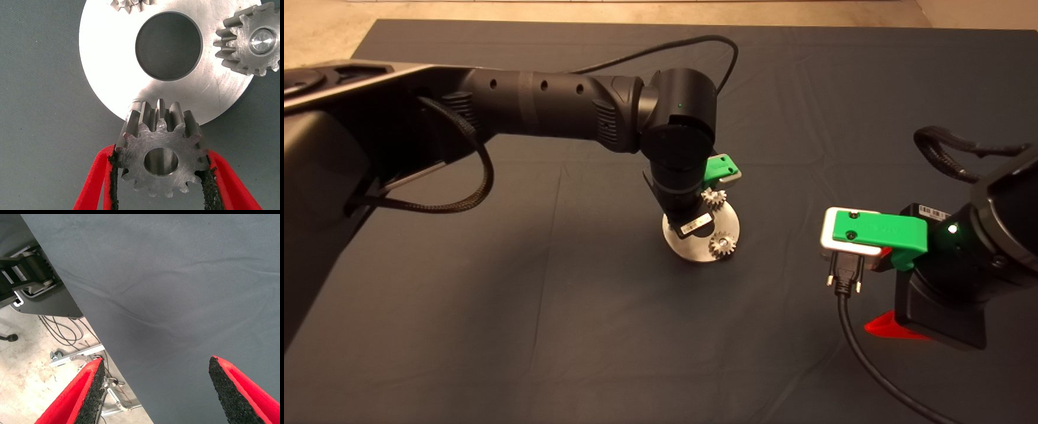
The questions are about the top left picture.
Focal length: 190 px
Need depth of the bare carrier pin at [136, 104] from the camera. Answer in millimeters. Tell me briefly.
Roughly 150 mm from the viewpoint.

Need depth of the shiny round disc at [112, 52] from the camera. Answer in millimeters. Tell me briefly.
Roughly 142 mm from the viewpoint.

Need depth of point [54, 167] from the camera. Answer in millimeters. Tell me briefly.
Roughly 183 mm from the viewpoint.

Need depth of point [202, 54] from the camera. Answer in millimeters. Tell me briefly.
Roughly 138 mm from the viewpoint.

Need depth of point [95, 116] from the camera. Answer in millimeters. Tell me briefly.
Roughly 165 mm from the viewpoint.

